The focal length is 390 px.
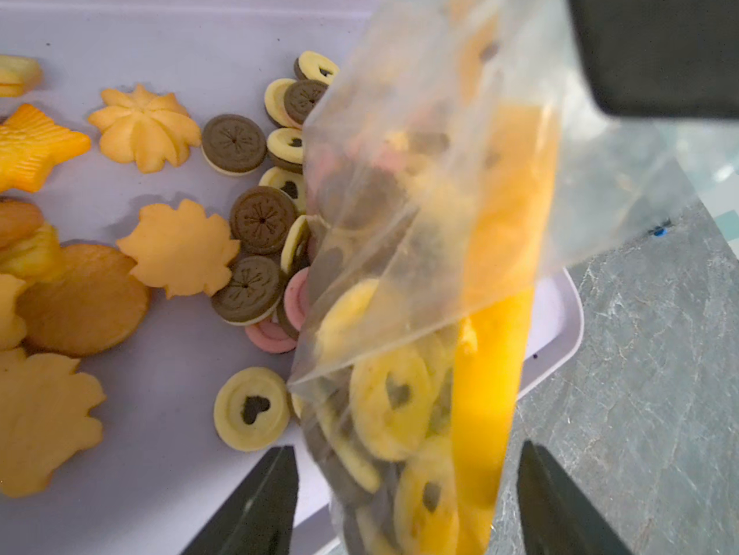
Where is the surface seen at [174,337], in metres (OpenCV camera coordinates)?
(-0.081, 0.023, 0.175)

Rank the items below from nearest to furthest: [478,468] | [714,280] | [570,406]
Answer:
[478,468] < [570,406] < [714,280]

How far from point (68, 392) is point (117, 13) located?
17.9 centimetres

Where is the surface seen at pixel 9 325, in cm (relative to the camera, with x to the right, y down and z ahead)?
(-11.3, 1.4, 13.6)

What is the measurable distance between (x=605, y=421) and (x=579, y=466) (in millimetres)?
38

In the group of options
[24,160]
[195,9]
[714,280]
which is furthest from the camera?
[714,280]

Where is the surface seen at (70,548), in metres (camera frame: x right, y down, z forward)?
(-0.099, 0.084, 0.146)

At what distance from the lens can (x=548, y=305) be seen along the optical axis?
260 millimetres

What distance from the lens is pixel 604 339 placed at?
0.273 m

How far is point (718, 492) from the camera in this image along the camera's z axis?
0.881 feet

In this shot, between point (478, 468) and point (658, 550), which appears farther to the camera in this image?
point (658, 550)

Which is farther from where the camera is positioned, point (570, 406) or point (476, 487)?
point (570, 406)

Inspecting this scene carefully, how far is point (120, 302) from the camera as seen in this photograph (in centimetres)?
16.5

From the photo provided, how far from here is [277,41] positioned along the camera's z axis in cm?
24.1

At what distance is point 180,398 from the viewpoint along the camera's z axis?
0.169 meters

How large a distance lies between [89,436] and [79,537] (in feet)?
0.107

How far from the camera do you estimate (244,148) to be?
202 millimetres

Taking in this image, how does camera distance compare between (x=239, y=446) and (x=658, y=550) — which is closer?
(x=239, y=446)

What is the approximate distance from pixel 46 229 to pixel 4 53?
9.1 centimetres

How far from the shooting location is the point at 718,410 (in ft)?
0.971

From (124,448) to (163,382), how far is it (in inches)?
0.94

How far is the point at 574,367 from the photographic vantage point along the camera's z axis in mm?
255

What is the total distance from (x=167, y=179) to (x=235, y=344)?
8.1 cm
